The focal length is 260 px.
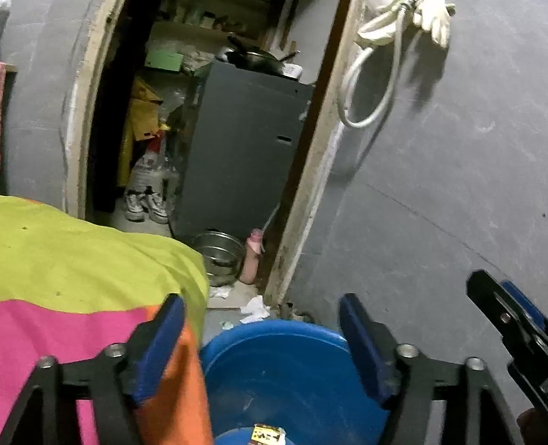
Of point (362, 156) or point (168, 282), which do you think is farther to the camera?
point (362, 156)

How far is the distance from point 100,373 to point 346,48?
0.899 m

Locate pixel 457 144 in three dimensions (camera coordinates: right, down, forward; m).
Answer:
(0.434, -0.186, 0.483)

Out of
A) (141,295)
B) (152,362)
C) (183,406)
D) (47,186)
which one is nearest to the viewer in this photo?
(152,362)

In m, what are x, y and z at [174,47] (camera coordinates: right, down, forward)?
(-0.672, -1.236, 1.425)

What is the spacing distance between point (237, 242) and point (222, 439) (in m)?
0.807

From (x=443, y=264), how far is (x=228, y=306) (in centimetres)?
73.0

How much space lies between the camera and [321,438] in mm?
339

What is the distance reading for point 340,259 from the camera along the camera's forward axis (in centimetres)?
84.2

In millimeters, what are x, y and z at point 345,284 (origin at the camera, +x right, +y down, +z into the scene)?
(233, 199, 803)

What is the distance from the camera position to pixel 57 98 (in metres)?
0.426

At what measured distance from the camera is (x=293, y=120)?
43.19 inches

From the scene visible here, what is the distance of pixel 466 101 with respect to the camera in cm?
44.6

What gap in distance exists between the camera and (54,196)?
1.723 feet

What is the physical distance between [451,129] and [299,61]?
1.113m

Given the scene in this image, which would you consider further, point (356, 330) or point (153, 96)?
point (153, 96)

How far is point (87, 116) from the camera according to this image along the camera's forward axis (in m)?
0.510

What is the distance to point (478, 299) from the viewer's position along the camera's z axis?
11.5 cm

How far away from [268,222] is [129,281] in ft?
3.453

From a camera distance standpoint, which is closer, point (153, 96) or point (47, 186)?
point (47, 186)

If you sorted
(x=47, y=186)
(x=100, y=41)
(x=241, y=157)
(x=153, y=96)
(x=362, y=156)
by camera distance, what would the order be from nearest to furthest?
(x=100, y=41) → (x=47, y=186) → (x=362, y=156) → (x=241, y=157) → (x=153, y=96)

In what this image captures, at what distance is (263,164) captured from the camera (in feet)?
3.691
